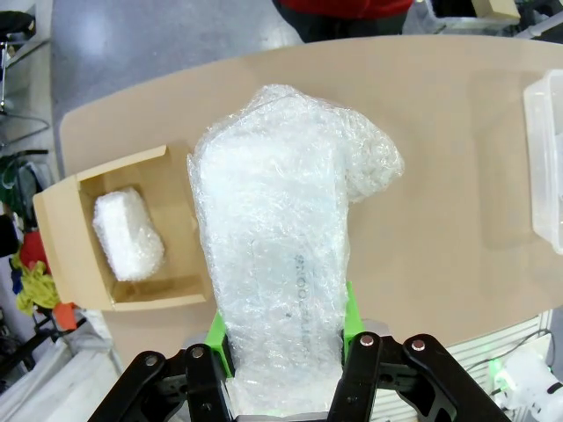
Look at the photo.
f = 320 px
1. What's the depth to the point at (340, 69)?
I'd say 48.1 cm.
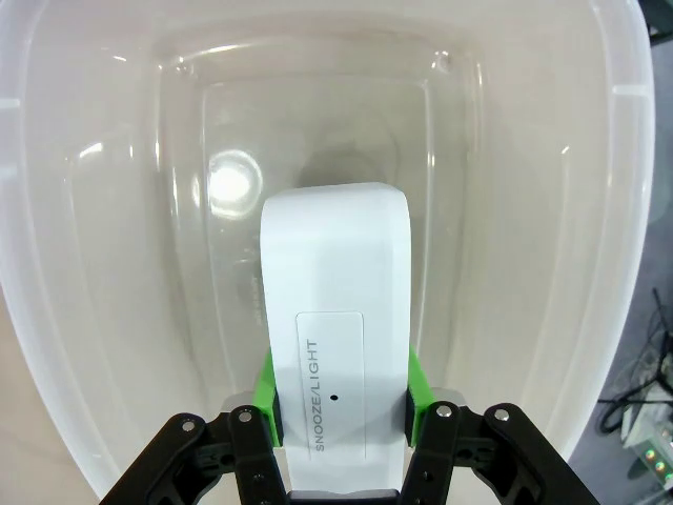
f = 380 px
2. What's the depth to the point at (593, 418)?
I'd say 160.1 cm.
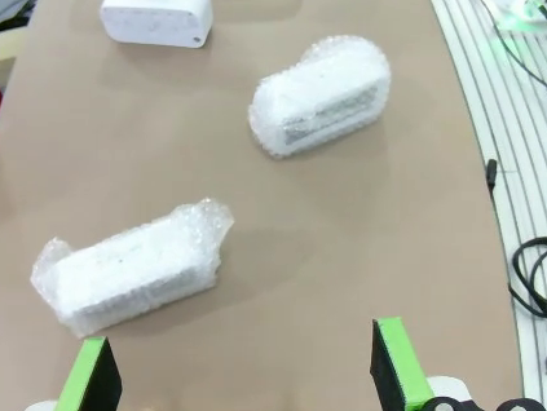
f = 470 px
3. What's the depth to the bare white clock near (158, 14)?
I'd say 52.6 cm.
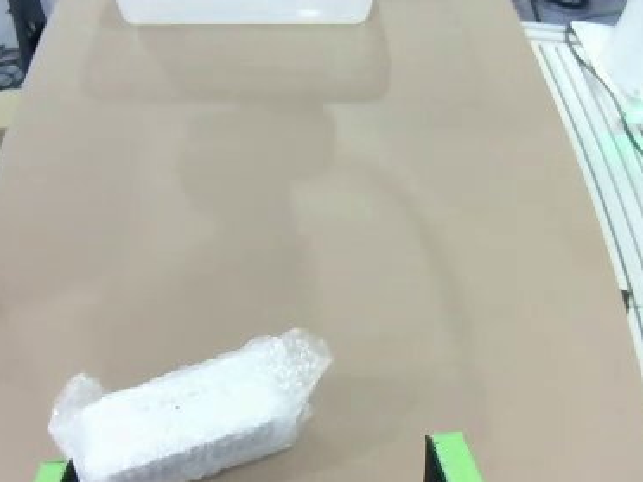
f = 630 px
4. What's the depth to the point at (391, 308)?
I'd say 51.1 cm.
